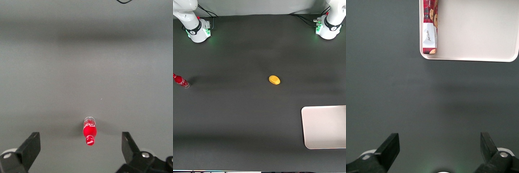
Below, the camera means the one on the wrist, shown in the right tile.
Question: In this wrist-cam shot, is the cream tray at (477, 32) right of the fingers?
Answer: Yes.

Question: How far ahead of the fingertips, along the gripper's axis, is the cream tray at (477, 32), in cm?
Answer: 38.3

